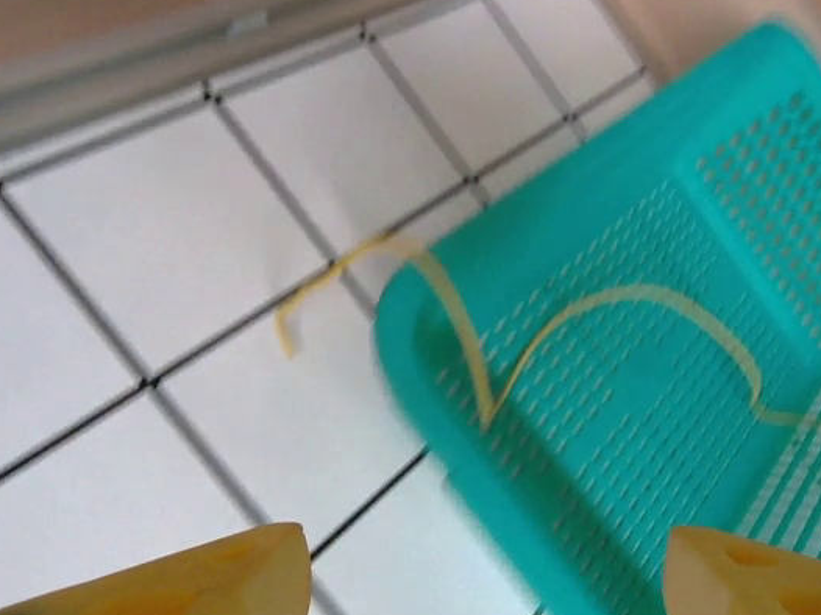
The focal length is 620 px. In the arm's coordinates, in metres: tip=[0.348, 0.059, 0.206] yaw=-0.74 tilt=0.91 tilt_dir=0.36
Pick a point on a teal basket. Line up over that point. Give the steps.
Teal basket: at (740, 194)
Going straight down, the gripper lands at: (245, 539)
Offset right in the picture ≈ 0.297 m
Offset up in the picture ≈ 0.226 m
Picture right, in the arm's axes = (cos(yaw), sin(yaw)) = (cos(-0.74), sin(-0.74)) = (0.738, -0.674)
Picture up, in the arm's axes = (-sin(yaw), cos(yaw)) = (0.674, 0.738)
Move = offset right * picture right + offset up * picture up = 0.297 * (0.738, -0.674) + 0.226 * (0.674, 0.738) = (0.372, -0.033) m
Goal = tip + move = (0.348, 0.059) + (0.372, -0.033) = (0.720, 0.026) m
Length of the move = sqrt(0.372^2 + (-0.033)^2) = 0.373 m
Lined up already (within 0.02 m)? 0.373 >= 0.02, so no
